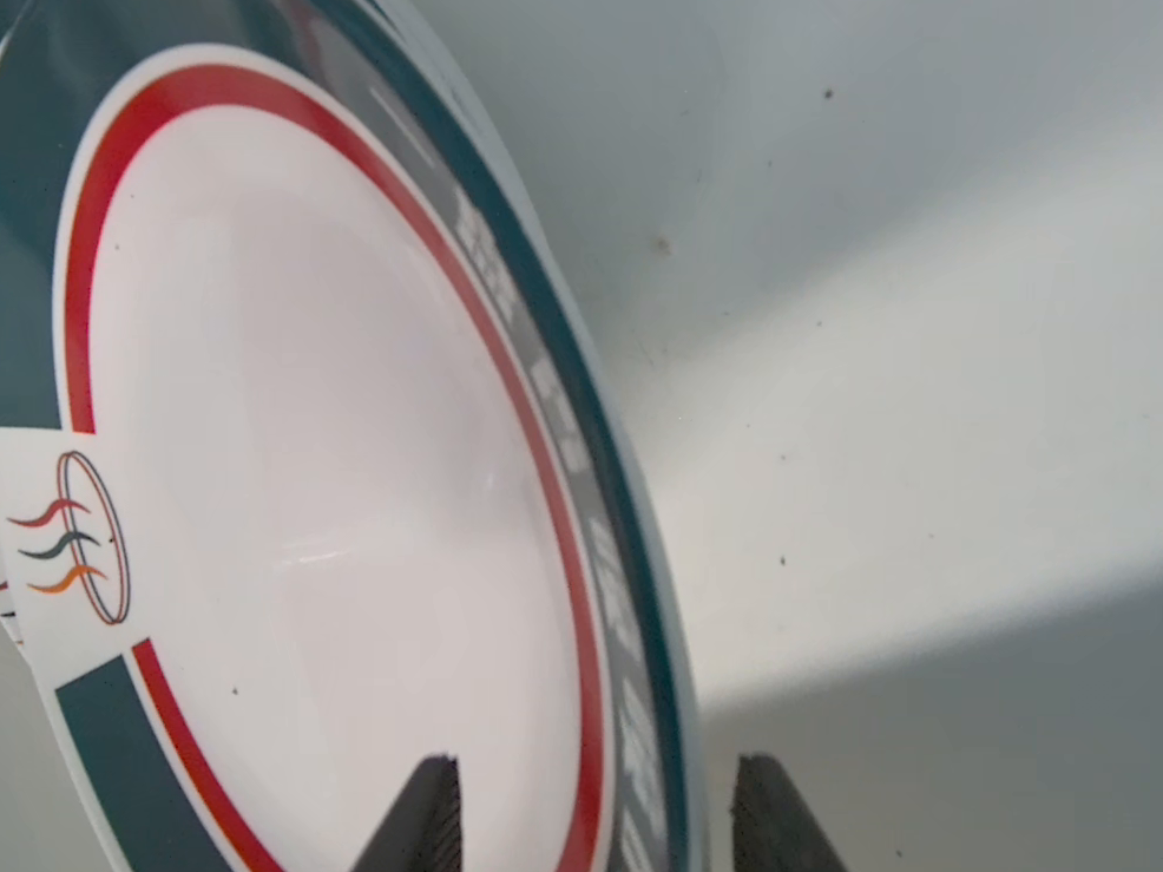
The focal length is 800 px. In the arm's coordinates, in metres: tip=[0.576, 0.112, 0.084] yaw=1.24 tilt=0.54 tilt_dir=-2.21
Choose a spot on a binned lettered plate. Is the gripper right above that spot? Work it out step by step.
Binned lettered plate: pixel (232, 452)
Going straight down, the gripper lands at: (747, 549)
Error right in the picture ≈ -0.103 m
Error up in the picture ≈ 0.006 m
Picture right, in the arm's axes = (cos(yaw), sin(yaw)) = (cos(1.24), sin(1.24)) = (0.325, 0.946)
Picture up, in the arm's axes = (-sin(yaw), cos(yaw)) = (-0.946, 0.325)
Move = error right × picture right + error up × picture up = -0.103 × (0.325, 0.946) + 0.006 × (-0.946, 0.325) = (-0.039, -0.095) m
Goal = tip + move = (0.576, 0.112) + (-0.039, -0.095) = (0.537, 0.017) m
Length of the move = √((-0.039)² + (-0.095)²) = 0.103 m
Lined up (within 0.02 m)? 0.103 ≥ 0.02, so no
